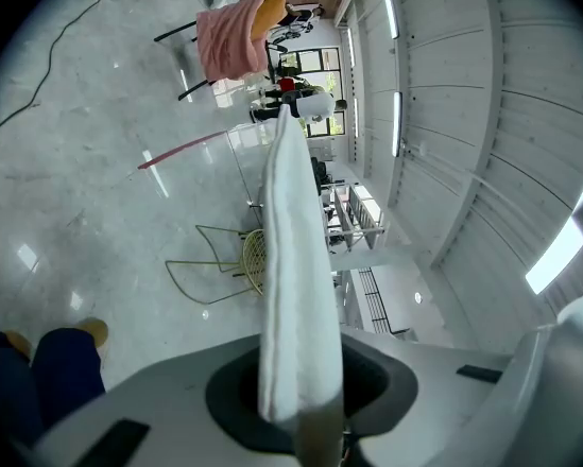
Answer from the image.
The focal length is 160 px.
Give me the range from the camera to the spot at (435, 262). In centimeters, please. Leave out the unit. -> 181.9
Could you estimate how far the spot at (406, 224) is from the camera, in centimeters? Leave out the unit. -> 268.0
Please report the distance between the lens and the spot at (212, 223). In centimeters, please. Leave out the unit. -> 114.5
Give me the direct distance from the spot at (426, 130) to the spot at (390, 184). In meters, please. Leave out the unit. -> 1.325
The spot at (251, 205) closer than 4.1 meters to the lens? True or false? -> true
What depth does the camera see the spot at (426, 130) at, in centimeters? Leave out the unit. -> 171.7
